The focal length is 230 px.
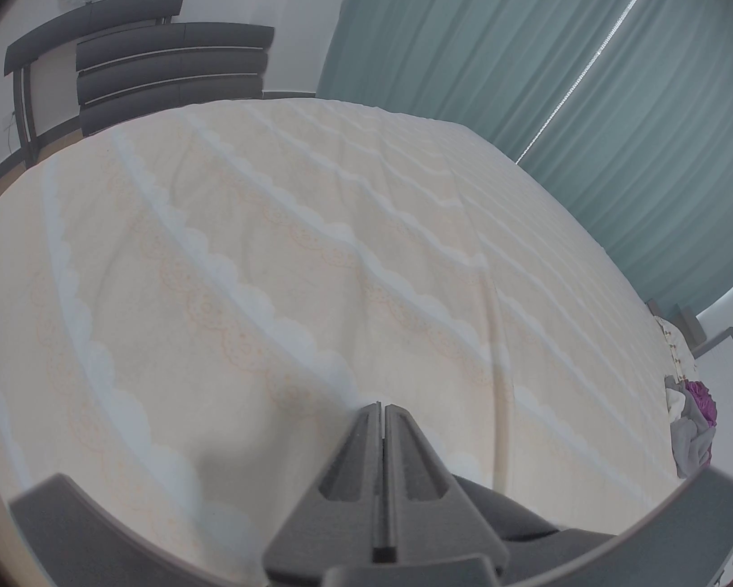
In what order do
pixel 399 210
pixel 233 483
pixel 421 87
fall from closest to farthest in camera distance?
pixel 233 483, pixel 399 210, pixel 421 87

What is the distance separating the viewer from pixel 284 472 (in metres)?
0.07

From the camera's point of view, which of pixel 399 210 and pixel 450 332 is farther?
pixel 399 210

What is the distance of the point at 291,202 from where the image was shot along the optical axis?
0.17 metres

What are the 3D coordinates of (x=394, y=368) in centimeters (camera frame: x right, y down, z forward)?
(1.4, 3.9, 11.7)

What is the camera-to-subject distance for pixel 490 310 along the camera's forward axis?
16.9 centimetres

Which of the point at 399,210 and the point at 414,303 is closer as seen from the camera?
the point at 414,303

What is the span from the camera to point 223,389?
0.279ft

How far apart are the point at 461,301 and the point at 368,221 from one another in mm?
94

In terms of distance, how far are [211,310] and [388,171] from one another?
0.23 m

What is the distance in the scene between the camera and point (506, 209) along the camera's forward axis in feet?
1.12

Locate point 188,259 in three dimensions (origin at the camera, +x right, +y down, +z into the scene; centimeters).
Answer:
(-9.9, -1.9, 11.2)

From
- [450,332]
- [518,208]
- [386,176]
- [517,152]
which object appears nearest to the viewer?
[450,332]

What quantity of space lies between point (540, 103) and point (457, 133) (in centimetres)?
78.5

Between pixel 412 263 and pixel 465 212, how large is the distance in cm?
13.2

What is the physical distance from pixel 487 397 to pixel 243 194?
216mm

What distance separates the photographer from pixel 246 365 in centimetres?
9.4

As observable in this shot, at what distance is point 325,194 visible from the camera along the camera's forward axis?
0.598 feet

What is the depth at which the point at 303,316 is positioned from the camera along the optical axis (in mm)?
117

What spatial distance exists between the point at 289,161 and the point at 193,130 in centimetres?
11.0

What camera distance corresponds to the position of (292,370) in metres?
0.10

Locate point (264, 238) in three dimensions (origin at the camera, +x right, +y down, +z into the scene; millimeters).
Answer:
(-64, -34, 138)
